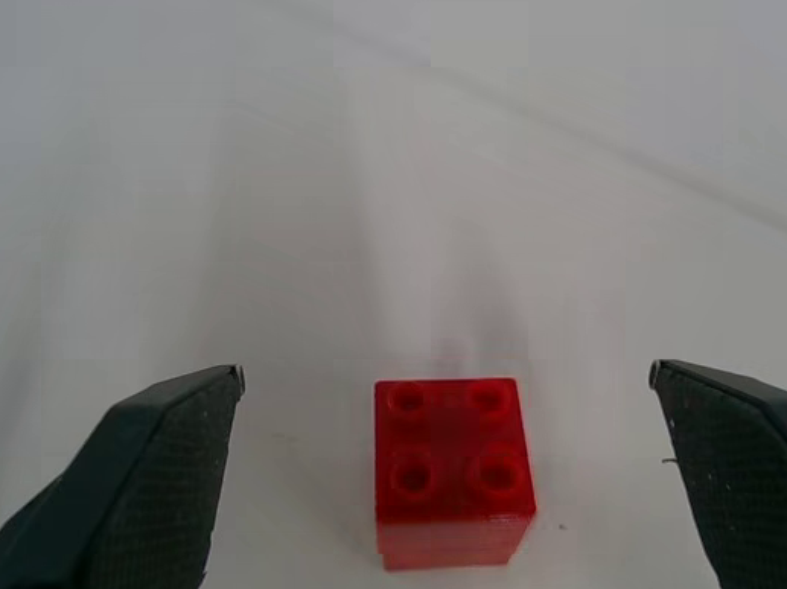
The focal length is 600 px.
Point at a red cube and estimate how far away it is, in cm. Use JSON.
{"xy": [449, 469], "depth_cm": 11.6}
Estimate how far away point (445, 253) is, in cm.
19.4
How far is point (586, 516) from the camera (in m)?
0.137
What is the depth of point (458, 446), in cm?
11.9
